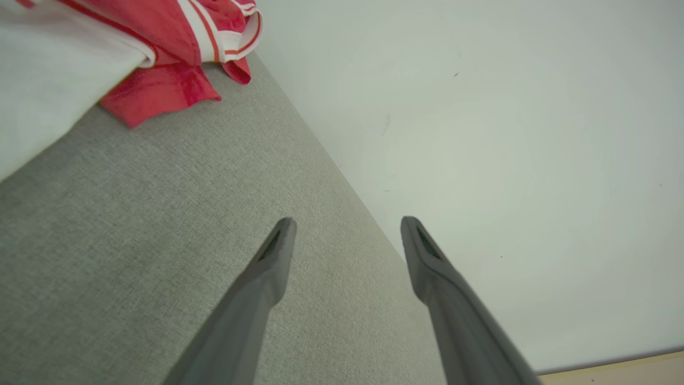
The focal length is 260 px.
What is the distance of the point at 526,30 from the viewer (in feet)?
1.49

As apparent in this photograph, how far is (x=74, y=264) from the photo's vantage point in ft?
0.34

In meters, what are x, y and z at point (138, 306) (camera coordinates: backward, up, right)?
(-0.116, -0.055, -0.091)

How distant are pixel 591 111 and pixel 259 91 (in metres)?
0.64

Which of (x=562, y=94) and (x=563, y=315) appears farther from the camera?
(x=563, y=315)

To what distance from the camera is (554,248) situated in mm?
719

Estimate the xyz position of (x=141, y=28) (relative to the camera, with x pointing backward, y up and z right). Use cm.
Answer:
(-11.9, 7.3, -9.3)

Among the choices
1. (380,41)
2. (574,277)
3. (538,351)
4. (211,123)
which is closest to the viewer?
(211,123)

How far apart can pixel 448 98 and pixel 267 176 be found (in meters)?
0.45

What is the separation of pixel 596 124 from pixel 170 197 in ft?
2.46

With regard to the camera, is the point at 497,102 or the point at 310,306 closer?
the point at 310,306

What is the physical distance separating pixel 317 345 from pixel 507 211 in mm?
652

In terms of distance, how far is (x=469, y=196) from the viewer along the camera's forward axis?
0.66 metres

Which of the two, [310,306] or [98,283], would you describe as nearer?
[98,283]

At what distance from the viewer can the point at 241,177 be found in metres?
0.20

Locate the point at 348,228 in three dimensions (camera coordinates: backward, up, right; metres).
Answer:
(-0.331, -0.055, 0.011)

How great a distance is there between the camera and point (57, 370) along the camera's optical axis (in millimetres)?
87

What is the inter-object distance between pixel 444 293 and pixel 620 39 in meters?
0.67

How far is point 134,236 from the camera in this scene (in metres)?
0.13

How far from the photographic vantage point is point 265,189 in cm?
22.2

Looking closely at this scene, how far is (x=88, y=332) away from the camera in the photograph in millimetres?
99

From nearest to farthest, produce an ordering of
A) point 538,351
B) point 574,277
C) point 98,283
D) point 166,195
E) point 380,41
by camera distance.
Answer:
point 98,283 < point 166,195 < point 380,41 < point 574,277 < point 538,351

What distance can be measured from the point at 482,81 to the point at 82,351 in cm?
62.3
